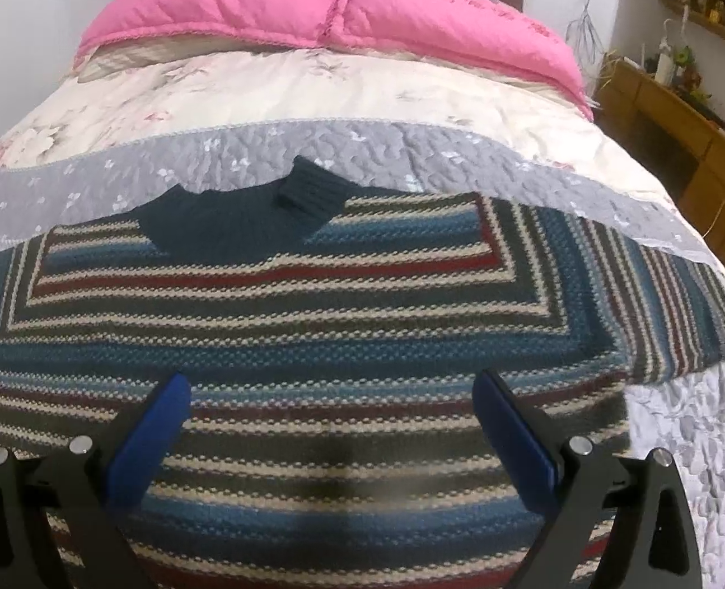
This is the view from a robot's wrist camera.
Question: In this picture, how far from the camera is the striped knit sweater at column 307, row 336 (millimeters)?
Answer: 205 millimeters

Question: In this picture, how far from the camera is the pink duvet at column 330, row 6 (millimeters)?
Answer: 567 millimeters

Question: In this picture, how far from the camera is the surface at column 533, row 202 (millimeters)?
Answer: 296 millimeters

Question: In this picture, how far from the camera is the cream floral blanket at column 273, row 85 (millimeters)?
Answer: 436 millimeters

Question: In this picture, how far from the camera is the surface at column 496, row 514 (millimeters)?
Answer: 143 millimeters

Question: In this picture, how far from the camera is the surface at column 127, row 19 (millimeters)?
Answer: 456 millimeters

